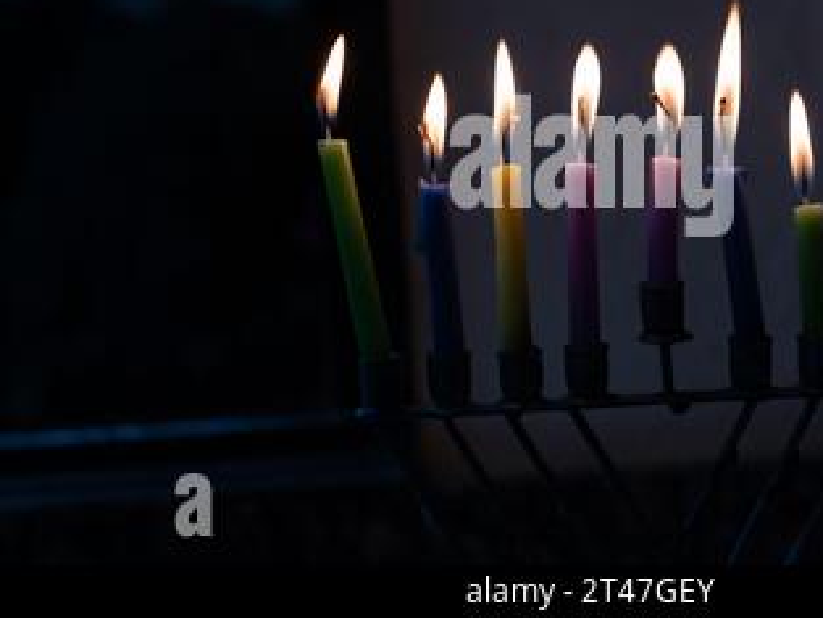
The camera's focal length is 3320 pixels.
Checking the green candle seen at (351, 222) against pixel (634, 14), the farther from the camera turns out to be pixel (634, 14).
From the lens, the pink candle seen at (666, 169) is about 884mm away.
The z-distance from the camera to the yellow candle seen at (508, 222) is 883mm.
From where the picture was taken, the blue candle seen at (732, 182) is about 894mm away.
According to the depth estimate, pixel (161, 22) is 1132mm from the camera.
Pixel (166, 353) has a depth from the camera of 1136mm.
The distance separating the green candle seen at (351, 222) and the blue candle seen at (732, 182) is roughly 104mm.
